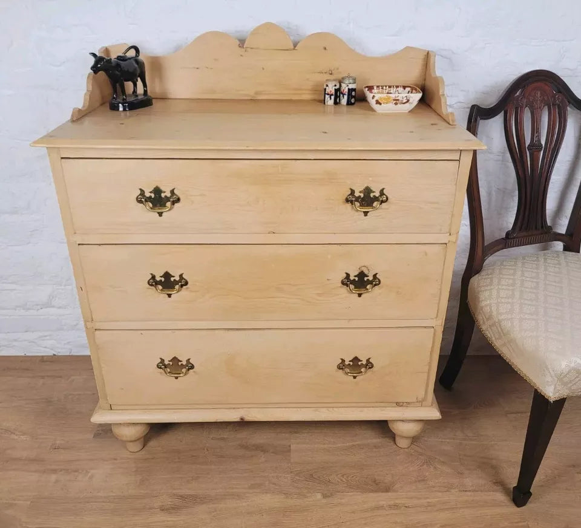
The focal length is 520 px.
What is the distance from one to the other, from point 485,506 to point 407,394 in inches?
15.4

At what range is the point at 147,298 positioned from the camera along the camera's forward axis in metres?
1.47

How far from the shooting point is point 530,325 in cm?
143

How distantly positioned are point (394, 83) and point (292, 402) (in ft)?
3.58

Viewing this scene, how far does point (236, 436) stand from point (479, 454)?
0.82m

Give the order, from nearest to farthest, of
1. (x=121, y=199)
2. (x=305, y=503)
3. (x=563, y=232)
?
(x=121, y=199) < (x=305, y=503) < (x=563, y=232)

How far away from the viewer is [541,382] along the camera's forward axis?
1.36 m

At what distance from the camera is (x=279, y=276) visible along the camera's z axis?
1.44 meters

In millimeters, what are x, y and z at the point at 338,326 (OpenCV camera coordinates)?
(140, 185, 1530)

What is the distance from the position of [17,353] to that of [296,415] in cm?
128

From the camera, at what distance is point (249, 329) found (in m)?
1.53

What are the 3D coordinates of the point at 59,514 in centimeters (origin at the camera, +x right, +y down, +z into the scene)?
(-68, 74, 154)

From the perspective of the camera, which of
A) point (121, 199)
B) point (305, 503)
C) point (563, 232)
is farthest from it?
point (563, 232)

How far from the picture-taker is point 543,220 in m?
1.79

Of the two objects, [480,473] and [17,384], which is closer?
[480,473]

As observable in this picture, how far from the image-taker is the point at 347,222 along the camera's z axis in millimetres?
1379

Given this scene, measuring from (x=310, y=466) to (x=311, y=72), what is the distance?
50.6 inches

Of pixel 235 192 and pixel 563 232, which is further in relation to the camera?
pixel 563 232

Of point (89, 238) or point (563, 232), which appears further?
point (563, 232)

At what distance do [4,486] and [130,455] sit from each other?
38 cm

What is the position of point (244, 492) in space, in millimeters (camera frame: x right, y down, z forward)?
(-142, 709, 1614)

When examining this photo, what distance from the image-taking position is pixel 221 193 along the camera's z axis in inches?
52.4

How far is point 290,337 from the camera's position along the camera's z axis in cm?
154
